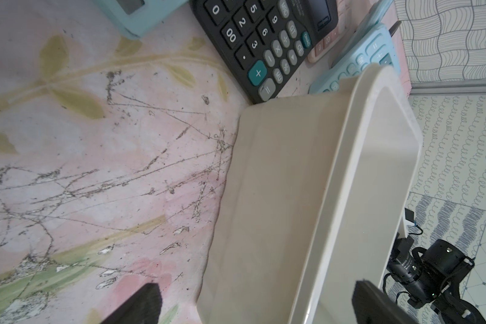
Operator: To guide a person at the camera from the light blue calculator located at x=375, y=48 to the black calculator located at x=264, y=34, do I say go right or left?
Robot: left
Operator: If the robot was trying to centre the light blue calculator located at x=375, y=48, did its aim overshoot to the right?
Robot: no
